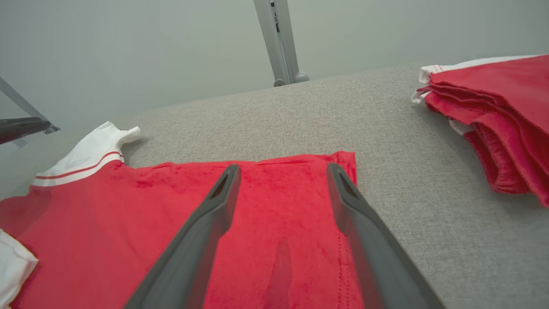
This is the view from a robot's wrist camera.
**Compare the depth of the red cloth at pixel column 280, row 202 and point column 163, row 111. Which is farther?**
point column 163, row 111

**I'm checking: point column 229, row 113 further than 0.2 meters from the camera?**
Yes.

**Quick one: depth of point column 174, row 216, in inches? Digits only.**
7.5

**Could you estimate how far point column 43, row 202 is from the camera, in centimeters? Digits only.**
25.5

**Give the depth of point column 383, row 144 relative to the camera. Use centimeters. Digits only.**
20.2

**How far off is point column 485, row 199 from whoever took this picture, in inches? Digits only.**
5.8

